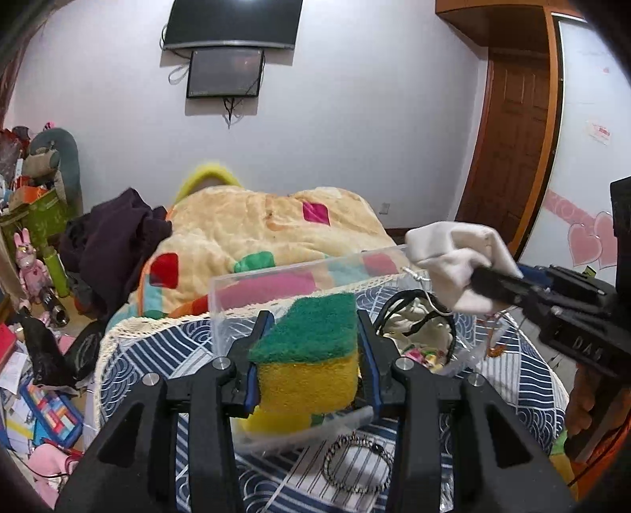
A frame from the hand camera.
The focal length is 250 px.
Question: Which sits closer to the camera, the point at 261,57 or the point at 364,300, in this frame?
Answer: point at 364,300

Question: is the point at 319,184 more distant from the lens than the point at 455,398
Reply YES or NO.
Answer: YES.

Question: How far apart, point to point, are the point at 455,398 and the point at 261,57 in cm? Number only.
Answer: 146.5

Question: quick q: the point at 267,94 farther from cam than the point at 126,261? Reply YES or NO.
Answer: YES.

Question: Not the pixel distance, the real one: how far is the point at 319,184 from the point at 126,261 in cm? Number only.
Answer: 133.6

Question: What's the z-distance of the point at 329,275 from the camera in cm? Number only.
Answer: 27.1

